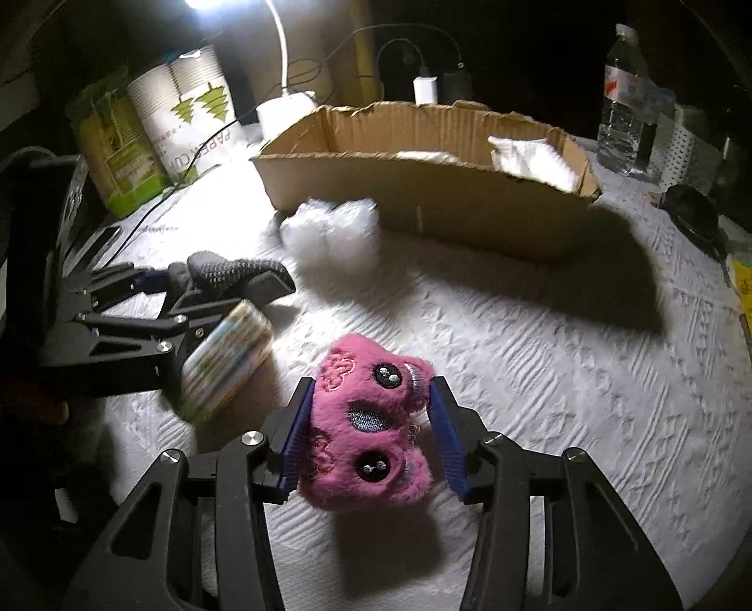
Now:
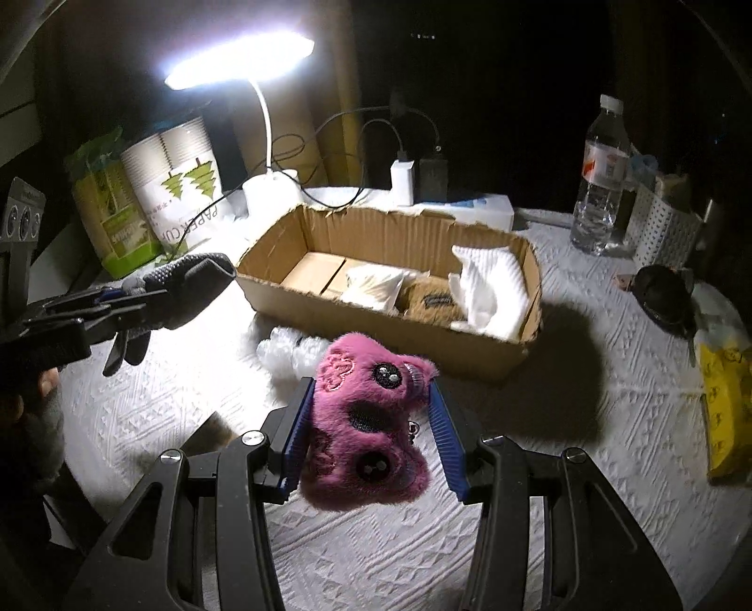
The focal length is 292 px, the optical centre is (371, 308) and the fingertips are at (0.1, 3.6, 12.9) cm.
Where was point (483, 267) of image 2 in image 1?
[524, 154]
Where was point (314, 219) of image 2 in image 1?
[338, 121]
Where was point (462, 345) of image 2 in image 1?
[521, 202]
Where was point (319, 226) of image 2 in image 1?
[344, 127]
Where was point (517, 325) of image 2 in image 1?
[573, 187]
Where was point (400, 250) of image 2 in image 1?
[433, 143]
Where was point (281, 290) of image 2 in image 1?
[309, 161]
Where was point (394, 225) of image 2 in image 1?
[426, 118]
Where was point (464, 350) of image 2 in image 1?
[518, 220]
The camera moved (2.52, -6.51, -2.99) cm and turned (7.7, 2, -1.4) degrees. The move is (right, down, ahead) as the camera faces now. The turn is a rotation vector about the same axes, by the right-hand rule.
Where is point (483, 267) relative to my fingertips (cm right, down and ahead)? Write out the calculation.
Same point in image 1: (524, 154)
Lens distortion: too large to triangulate
Estimated depth ≈ 25.2 cm
Right of the camera ≈ 10.3 cm
Down from the camera ≈ -3.8 cm
From the fingertips = (right, down, depth) - fingertips = (10.3, -3.8, 25.2) - (0.1, 3.6, 12.9) = (10.2, -7.4, 12.3) cm
Between the fingers? no
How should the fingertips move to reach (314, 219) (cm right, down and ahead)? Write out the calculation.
Same point in image 1: (338, 121)
Lens distortion: too large to triangulate
Estimated depth ≈ 32.2 cm
Right of the camera ≈ -6.6 cm
Down from the camera ≈ -10.3 cm
From the fingertips = (right, down, depth) - fingertips = (-6.6, -10.3, 32.2) - (0.1, 3.6, 12.9) = (-6.7, -13.9, 19.3) cm
Between the fingers? no
